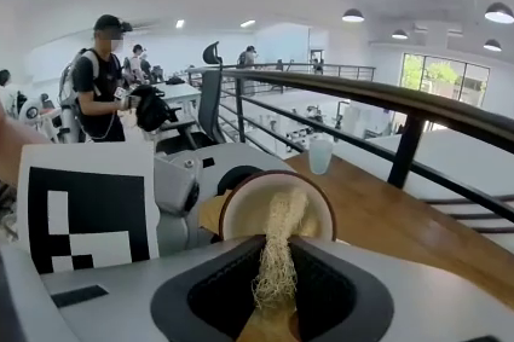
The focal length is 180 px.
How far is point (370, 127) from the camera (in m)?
5.213
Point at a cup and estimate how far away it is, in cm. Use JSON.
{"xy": [321, 151], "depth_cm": 58.4}
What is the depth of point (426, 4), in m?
2.908
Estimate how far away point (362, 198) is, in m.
0.487
